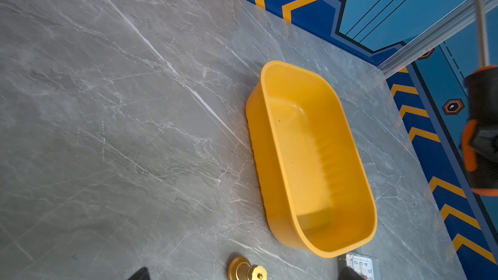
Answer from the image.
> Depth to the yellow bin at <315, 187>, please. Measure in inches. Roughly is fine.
13 in.
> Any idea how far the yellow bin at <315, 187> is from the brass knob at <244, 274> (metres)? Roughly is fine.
0.19 m.
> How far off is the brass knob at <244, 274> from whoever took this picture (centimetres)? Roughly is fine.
20 cm.
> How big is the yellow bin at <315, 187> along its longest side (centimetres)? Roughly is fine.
24 cm.
